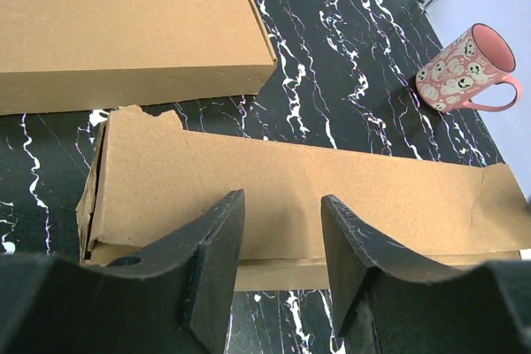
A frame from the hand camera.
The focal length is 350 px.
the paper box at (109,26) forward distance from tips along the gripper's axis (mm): 204
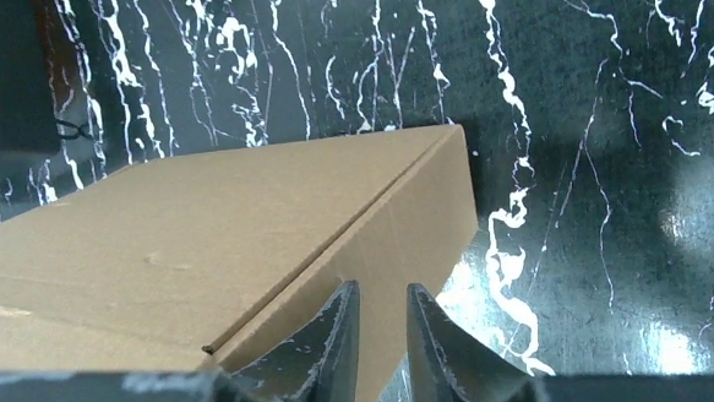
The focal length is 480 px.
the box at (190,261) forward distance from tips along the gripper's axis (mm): 17
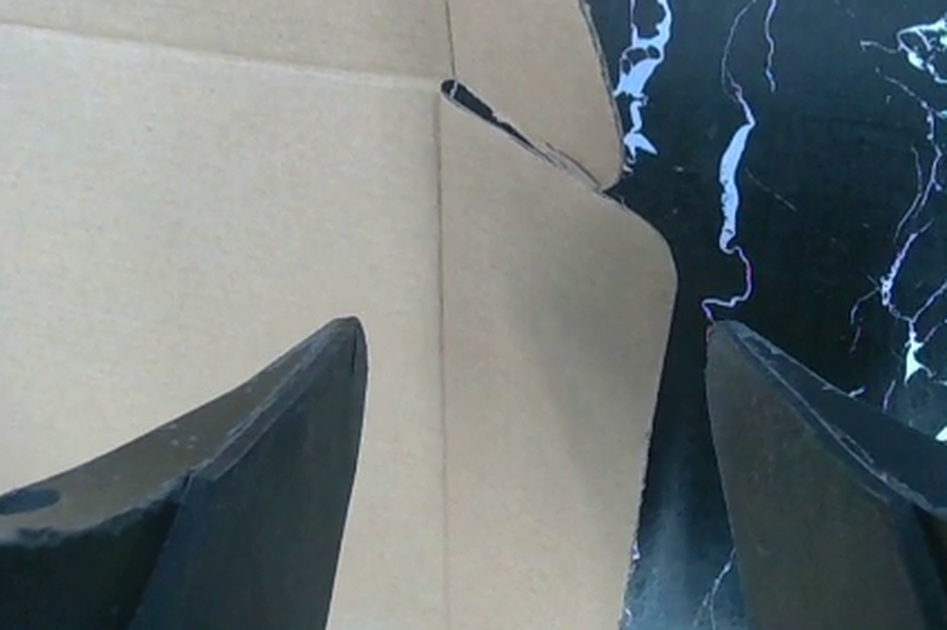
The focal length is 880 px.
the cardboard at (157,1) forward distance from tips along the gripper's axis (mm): 67
